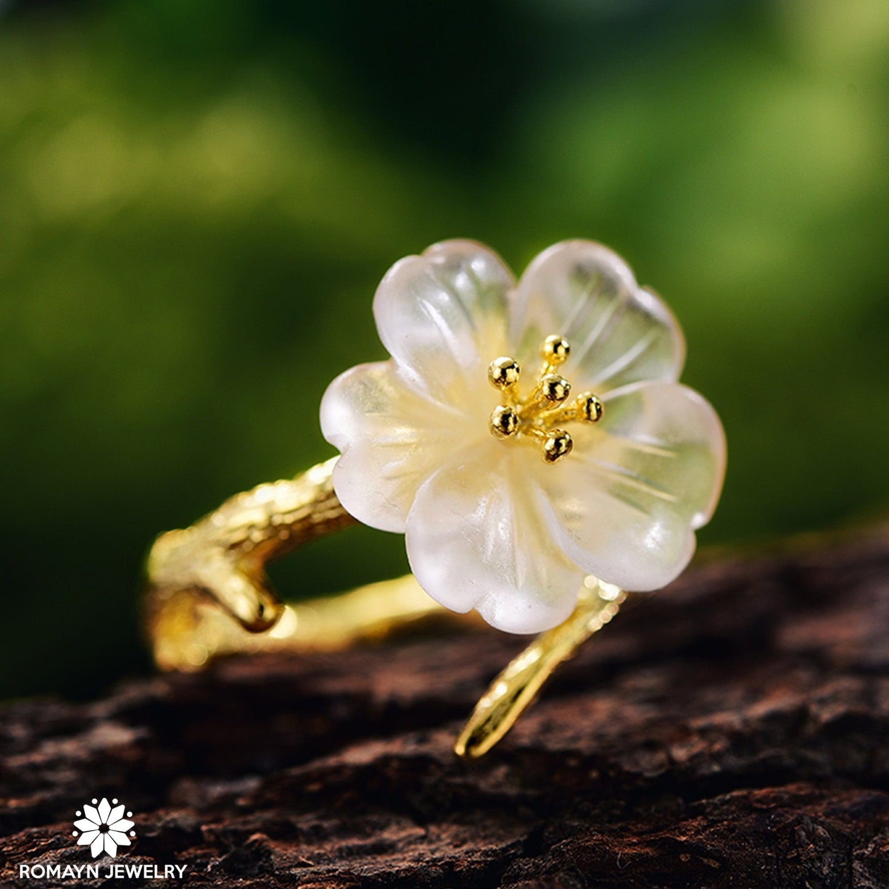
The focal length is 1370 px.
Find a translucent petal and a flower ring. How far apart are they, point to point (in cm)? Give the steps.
Translucent petal: pixel (638, 483), depth ≈ 5.6 cm
Flower ring: pixel (475, 472), depth ≈ 5.4 cm
Difference in the image plane ≈ 0.7 cm
Depth difference = 5.6 - 5.4 = 0.2 cm
Distance = sqrt(difference in the image plane^2 + depth difference^2) = sqrt(0.7^2 + 0.2^2) = 0.7 cm
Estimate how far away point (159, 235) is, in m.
0.08
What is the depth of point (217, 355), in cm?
7.9
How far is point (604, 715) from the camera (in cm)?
6.0
